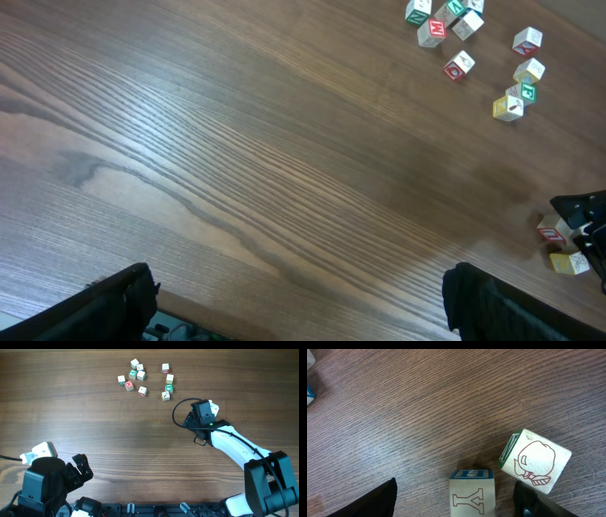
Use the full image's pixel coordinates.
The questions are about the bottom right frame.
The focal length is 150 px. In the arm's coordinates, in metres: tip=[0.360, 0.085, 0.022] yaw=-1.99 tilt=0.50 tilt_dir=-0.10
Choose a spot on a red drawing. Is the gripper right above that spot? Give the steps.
Red drawing: at (534, 461)
Going straight down, the gripper lands at: (455, 486)
Error right in the image ≈ 0.048 m
Error up in the image ≈ 0.018 m
Image right, in the arm's axes = (cos(yaw), sin(yaw)) = (cos(-1.99), sin(-1.99)) = (-0.407, -0.913)
Image up, in the arm's axes = (-sin(yaw), cos(yaw)) = (0.913, -0.407)
Move = error right × image right + error up × image up = 0.048 × (-0.407, -0.913) + 0.018 × (0.913, -0.407) = (-0.003, -0.051) m
Goal = tip + move = (0.360, 0.085) + (-0.003, -0.051) = (0.357, 0.034) m
Distance to move = √((-0.003)² + (-0.051)²) = 0.051 m
Lined up (within 0.02 m)? 0.051 ≥ 0.02, so no
